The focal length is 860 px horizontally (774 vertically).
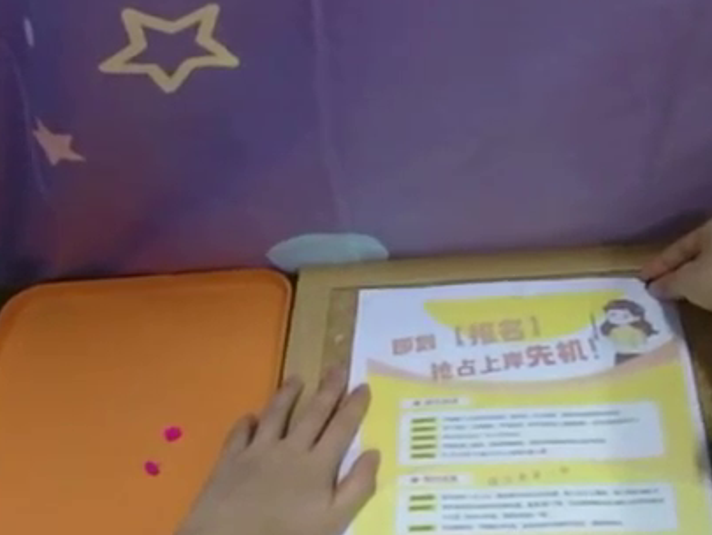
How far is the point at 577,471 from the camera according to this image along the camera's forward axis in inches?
18.49

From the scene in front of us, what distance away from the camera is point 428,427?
507mm

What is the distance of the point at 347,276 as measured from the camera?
610 mm

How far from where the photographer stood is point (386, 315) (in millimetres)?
582

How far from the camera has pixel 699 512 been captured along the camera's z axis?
1.425ft

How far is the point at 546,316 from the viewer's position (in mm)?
554

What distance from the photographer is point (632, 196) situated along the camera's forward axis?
0.523 m

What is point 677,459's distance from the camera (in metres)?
0.461

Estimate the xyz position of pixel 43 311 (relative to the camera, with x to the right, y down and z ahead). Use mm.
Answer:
(-223, 36, 636)

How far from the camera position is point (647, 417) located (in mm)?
486

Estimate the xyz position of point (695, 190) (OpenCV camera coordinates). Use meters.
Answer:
(0.205, -0.051, 0.515)

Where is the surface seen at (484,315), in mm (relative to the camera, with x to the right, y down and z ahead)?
(86, 35, 566)
